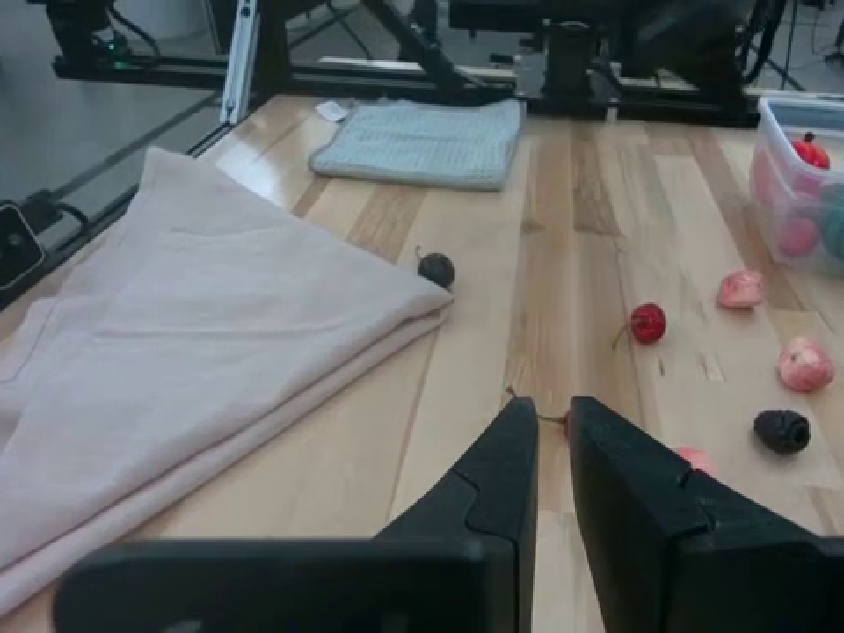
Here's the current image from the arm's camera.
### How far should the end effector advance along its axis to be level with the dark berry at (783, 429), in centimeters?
15.1 centimeters

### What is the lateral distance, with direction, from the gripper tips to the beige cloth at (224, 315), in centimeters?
Left: 17.9 centimeters

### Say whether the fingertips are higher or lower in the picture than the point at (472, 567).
Higher

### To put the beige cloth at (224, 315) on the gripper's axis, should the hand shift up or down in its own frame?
Down

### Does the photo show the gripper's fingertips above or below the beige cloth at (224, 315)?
Below

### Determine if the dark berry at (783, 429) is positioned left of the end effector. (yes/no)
No

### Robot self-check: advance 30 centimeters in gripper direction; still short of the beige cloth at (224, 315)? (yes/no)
No

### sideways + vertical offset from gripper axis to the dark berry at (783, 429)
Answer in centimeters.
Right: 13.2 centimeters and down: 9.6 centimeters

